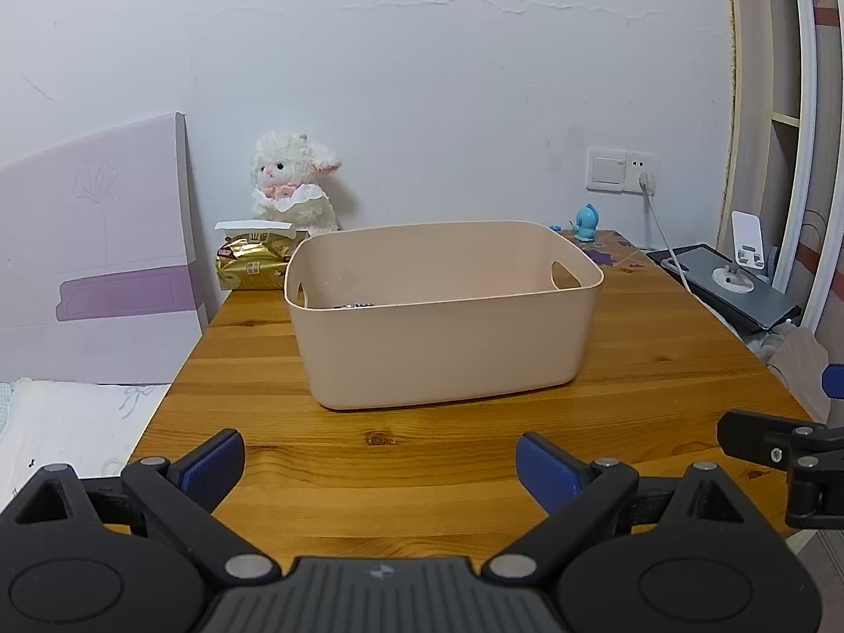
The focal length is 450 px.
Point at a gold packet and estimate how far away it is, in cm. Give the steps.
Pixel: (255, 254)
Edge pixels: (260, 220), (260, 289)
Size in pixels = 289 - 220 = 69 px
Physical size ≈ 10.6 cm
Distance from the camera = focal length · physical size / size in pixels = 450 · 10.6 / 69 = 69.1 cm
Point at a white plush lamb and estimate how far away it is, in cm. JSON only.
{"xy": [289, 161], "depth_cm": 70.8}
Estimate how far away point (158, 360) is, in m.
0.88
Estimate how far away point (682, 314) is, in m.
0.55
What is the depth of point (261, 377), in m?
0.49
